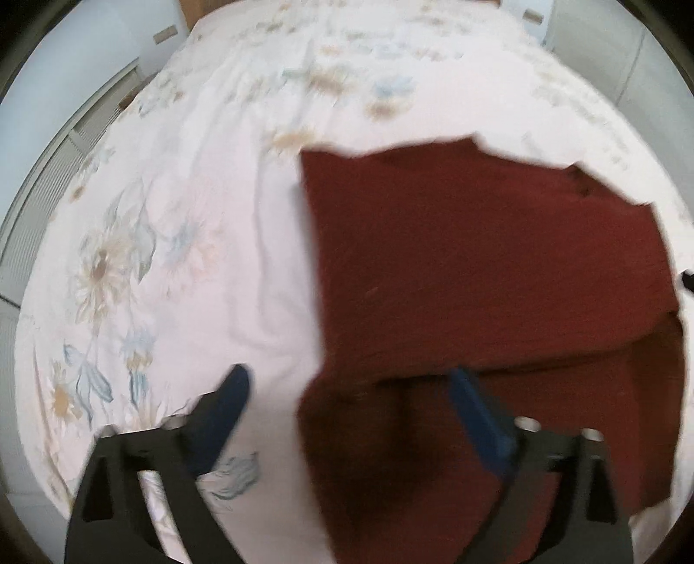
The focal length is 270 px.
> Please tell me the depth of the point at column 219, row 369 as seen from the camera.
around 15.8 centimetres
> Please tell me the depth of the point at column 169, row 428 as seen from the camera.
around 6.1 centimetres
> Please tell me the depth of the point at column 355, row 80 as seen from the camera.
around 28.6 centimetres
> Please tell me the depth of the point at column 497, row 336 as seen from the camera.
around 15.2 centimetres
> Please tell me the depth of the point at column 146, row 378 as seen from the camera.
around 15.5 centimetres
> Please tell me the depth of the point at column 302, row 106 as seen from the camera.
around 26.1 centimetres
